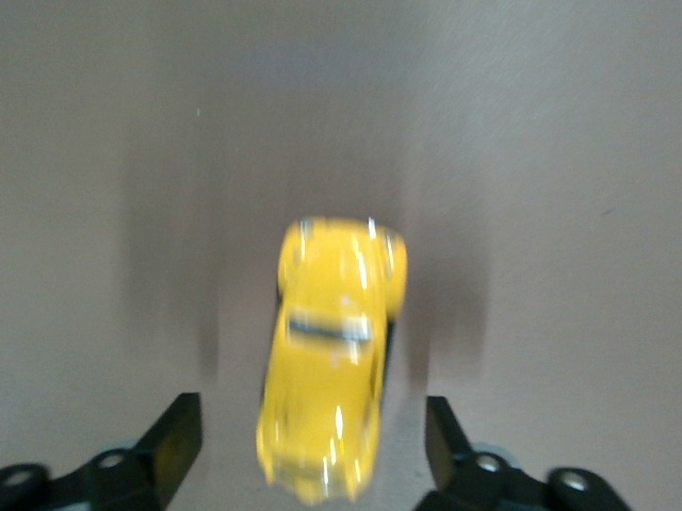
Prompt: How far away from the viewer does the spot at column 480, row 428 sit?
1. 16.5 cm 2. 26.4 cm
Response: 1.

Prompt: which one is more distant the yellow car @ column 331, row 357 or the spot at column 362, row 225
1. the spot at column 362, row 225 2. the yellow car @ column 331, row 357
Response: 1.

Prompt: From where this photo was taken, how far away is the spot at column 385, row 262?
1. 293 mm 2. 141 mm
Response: 2.

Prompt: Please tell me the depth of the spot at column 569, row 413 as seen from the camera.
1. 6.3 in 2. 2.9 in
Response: 1.

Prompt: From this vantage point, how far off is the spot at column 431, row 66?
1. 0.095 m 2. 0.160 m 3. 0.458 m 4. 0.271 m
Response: 2.

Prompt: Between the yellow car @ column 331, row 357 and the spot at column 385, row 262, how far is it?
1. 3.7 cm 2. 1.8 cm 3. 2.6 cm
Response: 1.

